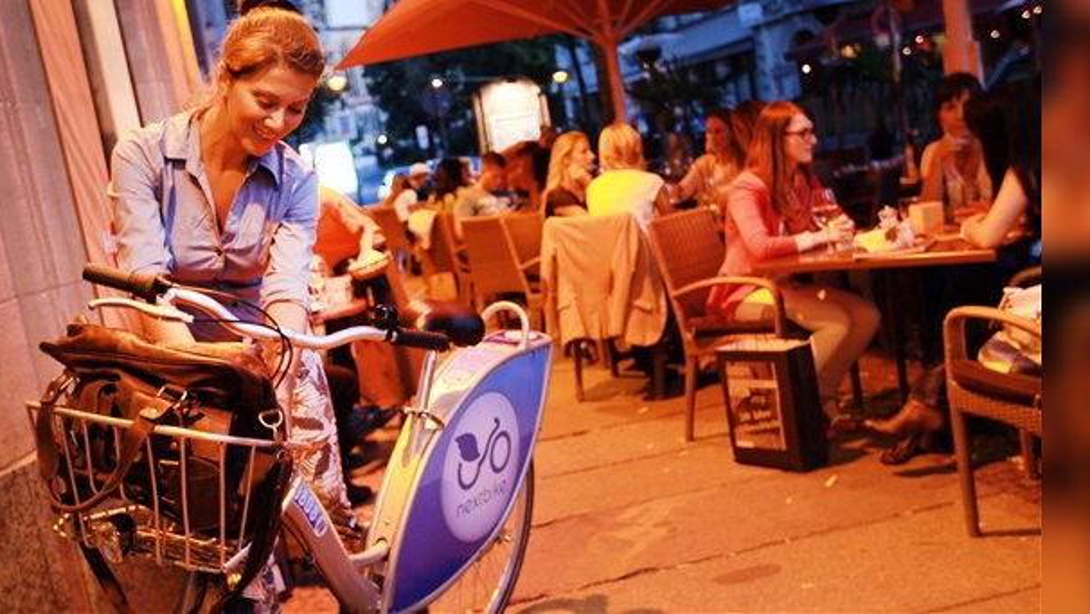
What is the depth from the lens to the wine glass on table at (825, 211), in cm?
618.4
